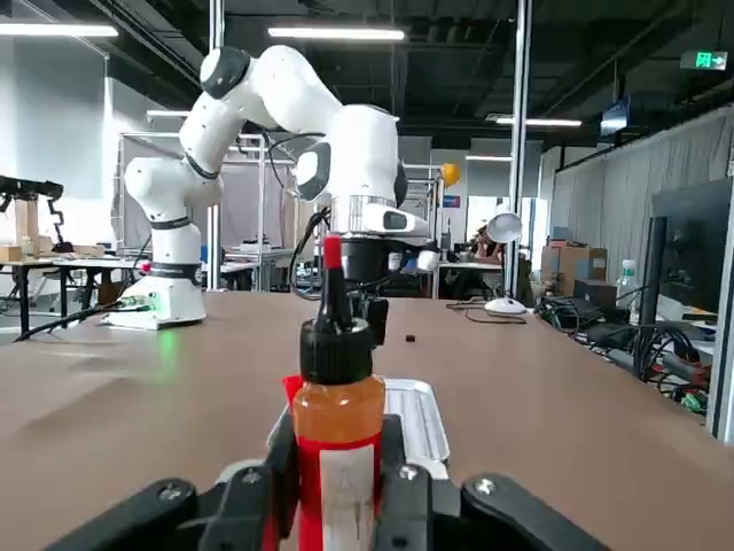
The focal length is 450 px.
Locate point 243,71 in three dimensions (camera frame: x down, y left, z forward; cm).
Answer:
(-41.2, 25.1, 88.6)

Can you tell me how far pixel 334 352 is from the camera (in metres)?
0.12

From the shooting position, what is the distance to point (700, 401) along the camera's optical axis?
67.8 centimetres

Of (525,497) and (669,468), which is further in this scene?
(669,468)

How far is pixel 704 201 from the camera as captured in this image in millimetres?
1076

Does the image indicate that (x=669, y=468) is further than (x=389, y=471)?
Yes

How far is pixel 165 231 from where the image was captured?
3.442 ft

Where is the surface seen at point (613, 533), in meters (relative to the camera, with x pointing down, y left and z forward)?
(0.215, -0.205, 0.370)

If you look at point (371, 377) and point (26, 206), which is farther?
point (26, 206)

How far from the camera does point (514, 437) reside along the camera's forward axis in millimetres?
542

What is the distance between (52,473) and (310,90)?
0.63 metres

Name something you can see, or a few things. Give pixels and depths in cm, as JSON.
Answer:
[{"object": "oil bottle", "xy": [336, 426], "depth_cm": 12.0}]

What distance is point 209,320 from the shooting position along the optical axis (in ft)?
3.83

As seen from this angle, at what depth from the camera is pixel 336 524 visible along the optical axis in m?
0.12

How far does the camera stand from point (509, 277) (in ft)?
5.38

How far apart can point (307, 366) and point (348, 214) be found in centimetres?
45.3

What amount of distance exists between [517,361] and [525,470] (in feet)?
1.46

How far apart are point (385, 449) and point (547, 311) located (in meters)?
1.34
